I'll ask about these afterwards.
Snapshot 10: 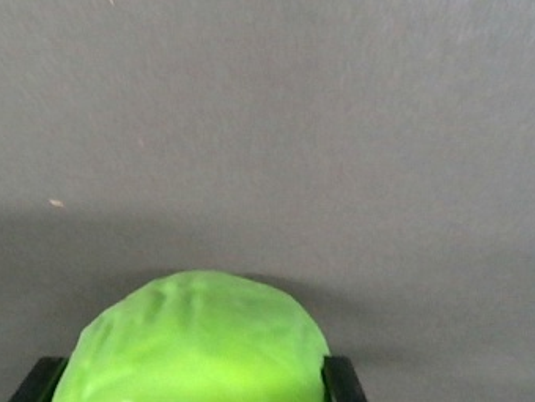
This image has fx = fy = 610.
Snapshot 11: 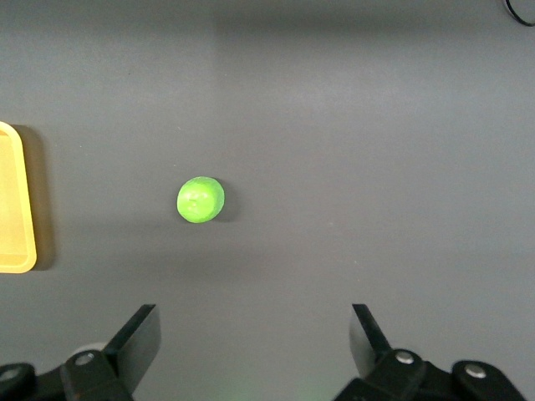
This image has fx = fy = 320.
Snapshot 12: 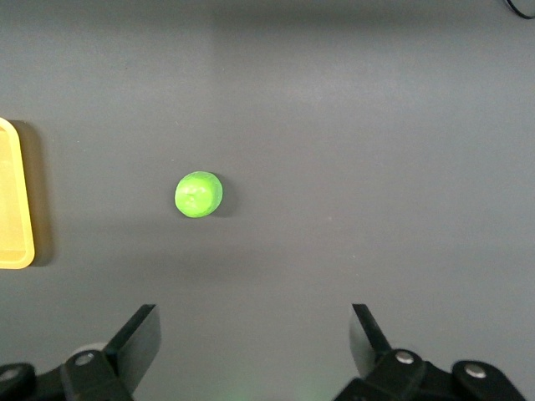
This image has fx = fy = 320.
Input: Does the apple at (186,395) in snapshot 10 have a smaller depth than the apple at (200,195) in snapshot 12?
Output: yes
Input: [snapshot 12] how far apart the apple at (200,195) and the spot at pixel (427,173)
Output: 38.6cm
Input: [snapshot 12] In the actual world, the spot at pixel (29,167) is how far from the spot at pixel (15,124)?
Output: 7.5cm
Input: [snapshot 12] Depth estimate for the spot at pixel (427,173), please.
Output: 55.6cm
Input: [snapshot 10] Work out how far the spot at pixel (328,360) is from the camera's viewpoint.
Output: 15.2cm
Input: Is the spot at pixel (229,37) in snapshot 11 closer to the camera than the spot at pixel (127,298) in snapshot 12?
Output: yes
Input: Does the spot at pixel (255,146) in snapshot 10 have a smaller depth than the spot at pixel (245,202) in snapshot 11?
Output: yes
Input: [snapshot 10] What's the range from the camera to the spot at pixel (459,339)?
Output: 19.3cm
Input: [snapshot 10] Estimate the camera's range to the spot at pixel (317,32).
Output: 17.7cm
